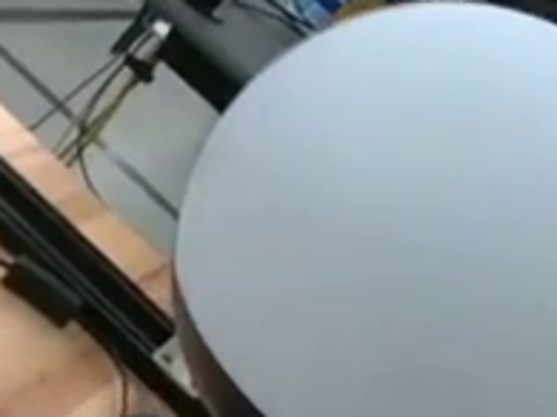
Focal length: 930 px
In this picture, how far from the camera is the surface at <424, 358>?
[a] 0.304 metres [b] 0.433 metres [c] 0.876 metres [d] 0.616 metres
a
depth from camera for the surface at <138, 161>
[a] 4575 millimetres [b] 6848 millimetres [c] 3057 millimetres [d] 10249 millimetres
c
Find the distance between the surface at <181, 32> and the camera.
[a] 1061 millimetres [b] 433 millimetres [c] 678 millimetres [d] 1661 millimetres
a
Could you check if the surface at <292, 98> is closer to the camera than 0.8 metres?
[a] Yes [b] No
a
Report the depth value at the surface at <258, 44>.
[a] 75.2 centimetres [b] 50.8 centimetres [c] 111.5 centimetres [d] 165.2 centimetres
c
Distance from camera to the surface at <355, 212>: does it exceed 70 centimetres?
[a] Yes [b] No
b
